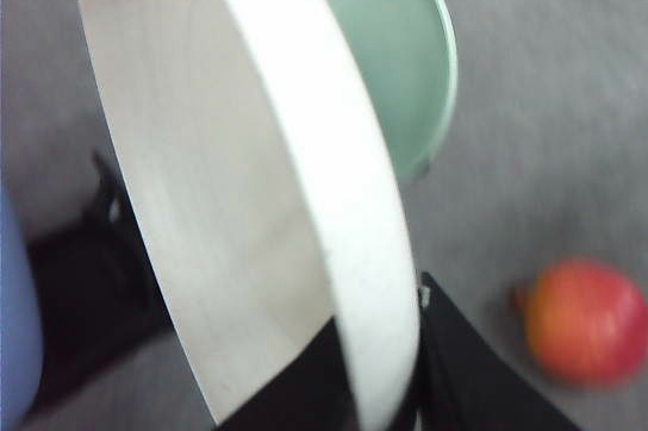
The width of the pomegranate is 8.0 cm.
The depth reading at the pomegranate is 33.6 cm.
